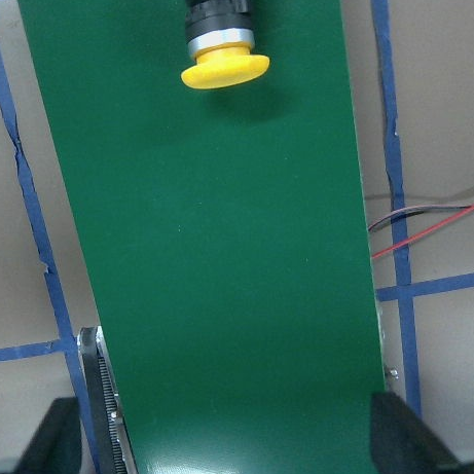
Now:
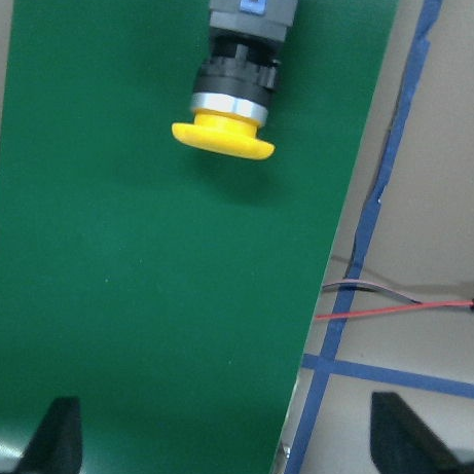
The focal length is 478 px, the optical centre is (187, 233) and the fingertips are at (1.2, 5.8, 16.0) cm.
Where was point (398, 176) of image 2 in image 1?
[403, 105]
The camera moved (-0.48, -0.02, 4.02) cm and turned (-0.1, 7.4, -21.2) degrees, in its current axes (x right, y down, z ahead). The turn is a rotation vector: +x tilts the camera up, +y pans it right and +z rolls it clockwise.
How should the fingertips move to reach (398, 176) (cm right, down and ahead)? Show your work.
Same point in image 1: (403, 105)
Lens distortion: small
Corrected for the turn = (403, 105) rotated by (0.1, -7.4, 21.2) degrees = (363, 182)
Disparity in x = 363 − 398 = -35 px
Pixels from centre = 363 − 187 = 176 px
Depth = (focal length × move right − pixels from centre × move ahead) / disparity = (478 × (-0.48) − 176 × 4.02) / (-35) = (-229.44 − 707.52) / (-35) = -936.96 / (-35) = 26.8 cm
Right of the camera = (x − centre x) × depth / focal length = (398 − 187) × 26.8 / 478 = 11.8 cm
Down from the camera = (y − centre y) × depth / focal length = (176 − 233) × 26.8 / 478 = -3.2 cm
Offset = (right, down, depth) − fingertips = (11.8, -3.2, 26.8) − (1.2, 5.8, 16.0) = (10.6, -9.0, 10.8) cm
Between the fingers? no
